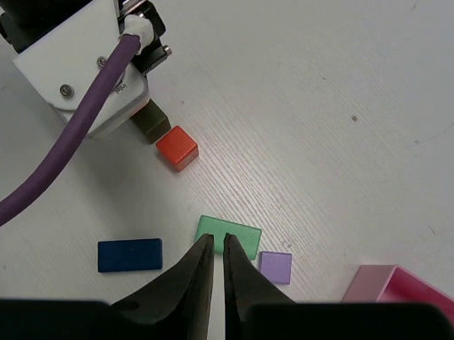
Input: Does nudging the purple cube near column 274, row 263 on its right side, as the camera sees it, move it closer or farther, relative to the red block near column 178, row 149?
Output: closer
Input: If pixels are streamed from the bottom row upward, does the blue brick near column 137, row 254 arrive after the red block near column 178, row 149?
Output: no
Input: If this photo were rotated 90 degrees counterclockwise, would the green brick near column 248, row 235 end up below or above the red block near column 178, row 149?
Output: above
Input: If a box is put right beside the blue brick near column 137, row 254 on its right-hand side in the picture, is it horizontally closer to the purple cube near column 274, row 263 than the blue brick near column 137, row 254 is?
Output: yes
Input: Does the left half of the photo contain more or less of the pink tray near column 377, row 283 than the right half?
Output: less
